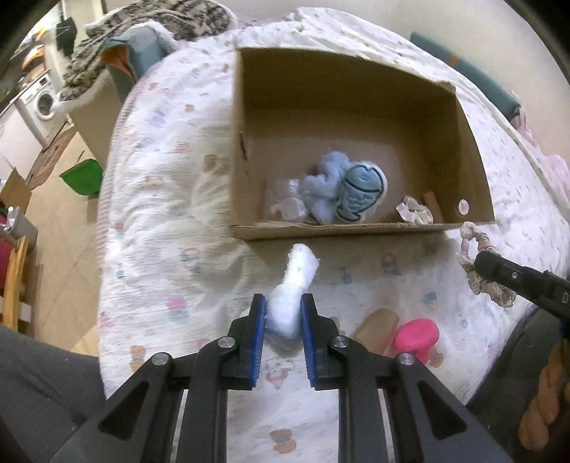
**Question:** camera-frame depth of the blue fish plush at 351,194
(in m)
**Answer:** ~0.199m

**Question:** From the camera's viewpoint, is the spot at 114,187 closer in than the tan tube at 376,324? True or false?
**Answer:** false

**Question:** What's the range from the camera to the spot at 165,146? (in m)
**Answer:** ~0.258m

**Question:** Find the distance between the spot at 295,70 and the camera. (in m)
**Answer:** ~0.183m

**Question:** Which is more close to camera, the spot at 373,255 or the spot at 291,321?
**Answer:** the spot at 291,321

